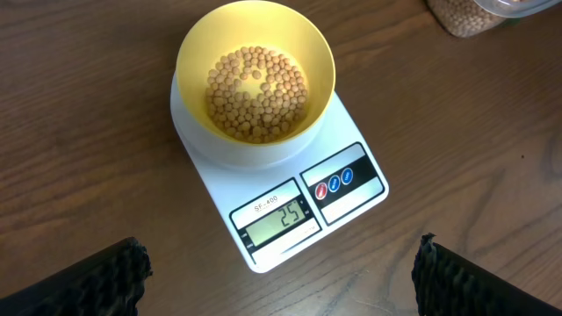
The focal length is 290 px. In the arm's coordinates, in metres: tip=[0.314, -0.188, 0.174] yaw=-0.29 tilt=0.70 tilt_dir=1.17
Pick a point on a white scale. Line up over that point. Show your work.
White scale: pixel (284, 203)
Where the gripper would land: (264, 240)
Offset right in the image ≈ 0.017 m
Offset up in the image ≈ 0.032 m
Image right, in the arm's axes = (cos(yaw), sin(yaw)) = (cos(-0.29), sin(-0.29)) = (0.958, -0.286)
Image up, in the arm's axes = (-sin(yaw), cos(yaw)) = (0.286, 0.958)
Move = offset right * image right + offset up * image up = 0.017 * (0.958, -0.286) + 0.032 * (0.286, 0.958) = (0.025, 0.026) m
Target = tip + move = (0.314, -0.188) + (0.025, 0.026) = (0.339, -0.162) m
Length of the move = sqrt(0.025^2 + 0.026^2) = 0.036 m
Lined up before the move (within 0.02 m)? 0.036 >= 0.02, so no
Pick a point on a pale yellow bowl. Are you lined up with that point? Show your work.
Pale yellow bowl: pixel (247, 23)
Where the gripper would land: (264, 240)
Offset right in the image ≈ -0.021 m
Offset up in the image ≈ 0.174 m
Image right, in the arm's axes = (cos(yaw), sin(yaw)) = (cos(-0.29), sin(-0.29)) = (0.958, -0.286)
Image up, in the arm's axes = (-sin(yaw), cos(yaw)) = (0.286, 0.958)
Move = offset right * image right + offset up * image up = -0.021 * (0.958, -0.286) + 0.174 * (0.286, 0.958) = (0.030, 0.173) m
Target = tip + move = (0.314, -0.188) + (0.030, 0.173) = (0.344, -0.015) m
Length of the move = sqrt(0.030^2 + 0.173^2) = 0.176 m
Lined up (within 0.02 m)? 0.176 >= 0.02, so no
